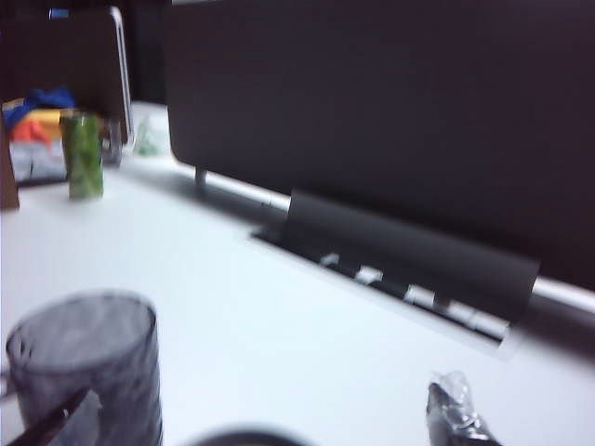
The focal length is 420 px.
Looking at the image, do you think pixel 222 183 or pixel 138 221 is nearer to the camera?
pixel 138 221

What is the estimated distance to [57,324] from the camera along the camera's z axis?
25.9 centimetres

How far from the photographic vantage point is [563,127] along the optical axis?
41.9 cm

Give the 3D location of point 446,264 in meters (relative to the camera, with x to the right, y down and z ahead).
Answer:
(0.172, 0.051, 0.508)

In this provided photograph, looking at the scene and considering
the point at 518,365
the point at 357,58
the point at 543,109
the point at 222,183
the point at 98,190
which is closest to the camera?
the point at 518,365

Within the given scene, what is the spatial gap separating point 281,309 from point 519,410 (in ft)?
0.754

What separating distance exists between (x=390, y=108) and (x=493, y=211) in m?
0.180

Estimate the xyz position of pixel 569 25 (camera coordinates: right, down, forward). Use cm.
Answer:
(25.3, -18.6, 40.1)

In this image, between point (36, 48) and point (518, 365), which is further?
point (36, 48)

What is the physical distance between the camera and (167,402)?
1.050 feet

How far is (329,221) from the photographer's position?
0.620 m

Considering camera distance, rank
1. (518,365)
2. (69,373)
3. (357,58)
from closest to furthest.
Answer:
(69,373) < (518,365) < (357,58)

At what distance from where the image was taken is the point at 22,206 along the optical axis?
0.715 metres

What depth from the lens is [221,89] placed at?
30.15 inches

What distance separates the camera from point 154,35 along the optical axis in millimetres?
3789

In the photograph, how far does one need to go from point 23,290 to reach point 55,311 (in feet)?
0.850

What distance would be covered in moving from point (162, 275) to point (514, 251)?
406 millimetres

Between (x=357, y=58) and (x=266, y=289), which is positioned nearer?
(x=266, y=289)

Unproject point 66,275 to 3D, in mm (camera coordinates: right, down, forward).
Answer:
(-278, 63, 500)

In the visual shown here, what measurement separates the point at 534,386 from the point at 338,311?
0.185 m

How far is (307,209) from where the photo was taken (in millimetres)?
645

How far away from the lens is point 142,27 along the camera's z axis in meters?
3.851

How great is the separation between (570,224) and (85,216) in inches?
26.56
